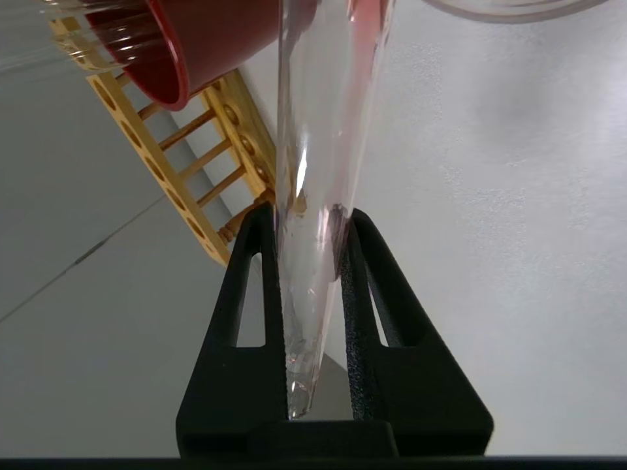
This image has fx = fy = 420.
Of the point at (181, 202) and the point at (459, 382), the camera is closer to the point at (459, 382).
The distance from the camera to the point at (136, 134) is 265 millimeters.
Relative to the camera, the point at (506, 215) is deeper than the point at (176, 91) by 38 millimeters.
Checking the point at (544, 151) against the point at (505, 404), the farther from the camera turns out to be the point at (505, 404).
